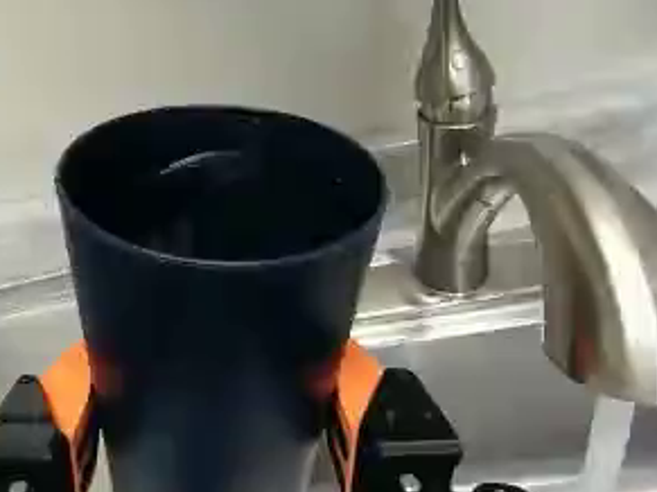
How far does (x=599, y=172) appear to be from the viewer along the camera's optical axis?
0.233 m

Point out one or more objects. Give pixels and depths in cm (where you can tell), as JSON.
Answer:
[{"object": "faucet", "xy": [594, 253], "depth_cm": 21.3}, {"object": "dark blue cup", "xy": [222, 344]}]

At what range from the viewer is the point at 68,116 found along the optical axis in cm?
43.2

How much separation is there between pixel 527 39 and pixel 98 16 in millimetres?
337

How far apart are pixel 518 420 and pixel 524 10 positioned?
33.5 centimetres

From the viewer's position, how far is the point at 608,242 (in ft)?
0.700

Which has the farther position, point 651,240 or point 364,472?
point 651,240

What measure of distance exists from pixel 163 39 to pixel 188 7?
31mm

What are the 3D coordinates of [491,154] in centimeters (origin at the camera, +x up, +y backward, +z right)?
(4.4, -28.8, 7.6)

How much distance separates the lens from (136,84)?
1.402 ft

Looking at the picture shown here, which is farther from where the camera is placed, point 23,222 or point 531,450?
point 531,450

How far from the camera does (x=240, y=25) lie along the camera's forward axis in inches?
16.43

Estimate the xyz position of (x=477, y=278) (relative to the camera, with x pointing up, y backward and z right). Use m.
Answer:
(-0.026, -0.448, 0.109)

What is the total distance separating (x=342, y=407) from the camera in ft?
0.500

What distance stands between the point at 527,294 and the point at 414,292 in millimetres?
82

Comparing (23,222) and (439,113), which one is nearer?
(439,113)

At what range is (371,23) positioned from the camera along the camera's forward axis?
43.9cm

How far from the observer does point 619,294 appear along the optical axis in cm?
20.6
